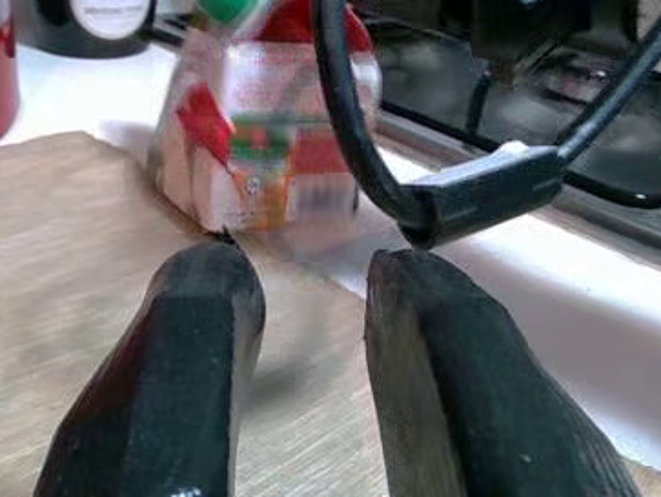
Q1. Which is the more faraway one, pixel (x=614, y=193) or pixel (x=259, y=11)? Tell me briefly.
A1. Probably pixel (x=614, y=193).

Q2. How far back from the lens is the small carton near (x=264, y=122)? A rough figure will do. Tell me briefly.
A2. 27 centimeters.

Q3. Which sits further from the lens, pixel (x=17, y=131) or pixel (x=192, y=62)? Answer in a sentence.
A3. The more distant is pixel (x=17, y=131).

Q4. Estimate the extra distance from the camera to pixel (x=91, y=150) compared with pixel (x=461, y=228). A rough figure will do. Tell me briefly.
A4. 20 centimeters, approximately.

